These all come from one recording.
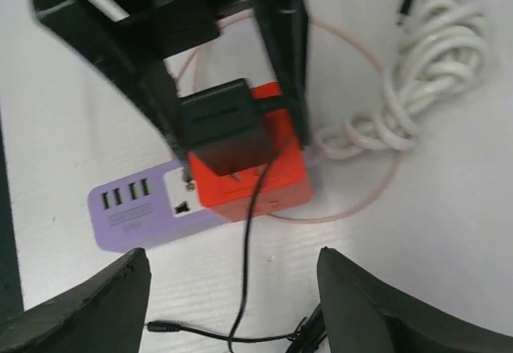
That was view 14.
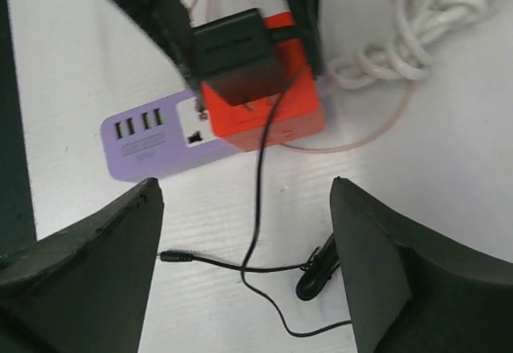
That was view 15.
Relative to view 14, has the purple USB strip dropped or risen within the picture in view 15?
Risen.

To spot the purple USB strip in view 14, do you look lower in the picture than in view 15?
Yes.

